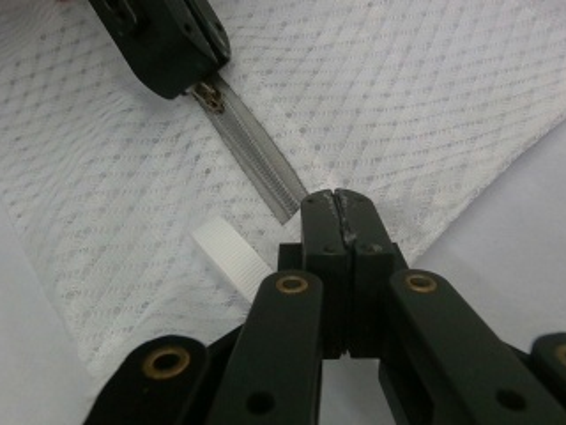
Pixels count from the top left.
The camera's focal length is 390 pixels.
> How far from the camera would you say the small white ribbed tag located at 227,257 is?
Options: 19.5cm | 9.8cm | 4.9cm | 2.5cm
9.8cm
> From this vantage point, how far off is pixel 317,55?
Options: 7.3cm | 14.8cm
14.8cm
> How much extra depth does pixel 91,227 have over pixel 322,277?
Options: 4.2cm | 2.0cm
4.2cm
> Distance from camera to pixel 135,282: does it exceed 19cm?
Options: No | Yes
No
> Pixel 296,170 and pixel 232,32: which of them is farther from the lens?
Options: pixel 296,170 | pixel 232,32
pixel 232,32
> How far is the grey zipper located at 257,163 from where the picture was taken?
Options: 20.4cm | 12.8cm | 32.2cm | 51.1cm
12.8cm
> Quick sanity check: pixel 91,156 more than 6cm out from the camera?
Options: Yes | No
Yes
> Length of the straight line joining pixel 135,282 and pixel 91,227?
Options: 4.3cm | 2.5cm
2.5cm
